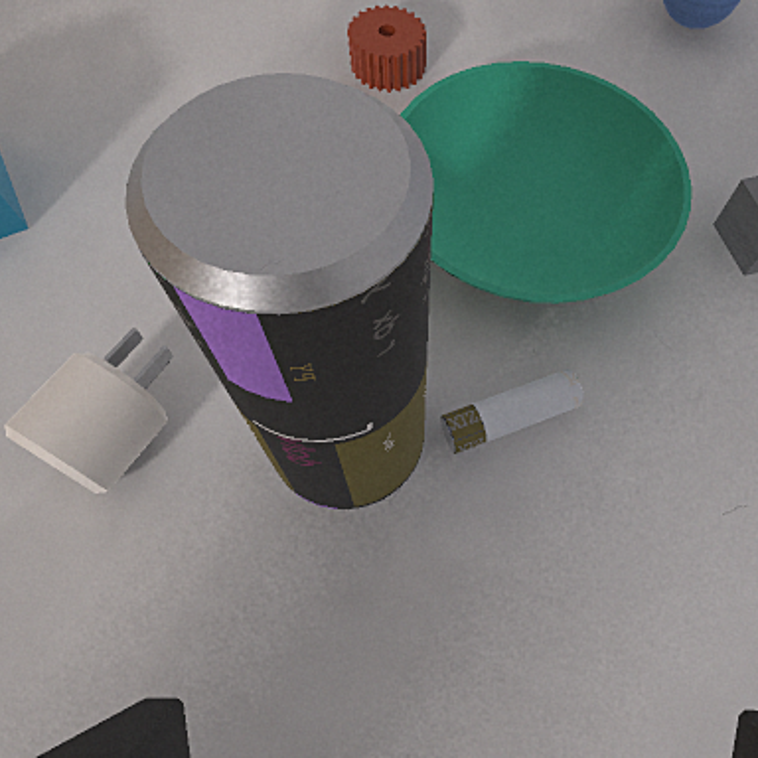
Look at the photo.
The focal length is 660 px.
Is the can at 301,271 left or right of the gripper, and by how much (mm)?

I'd say 25 mm left.

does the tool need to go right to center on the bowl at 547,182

yes

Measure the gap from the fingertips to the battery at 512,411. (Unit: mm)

About 136 mm straight-line.

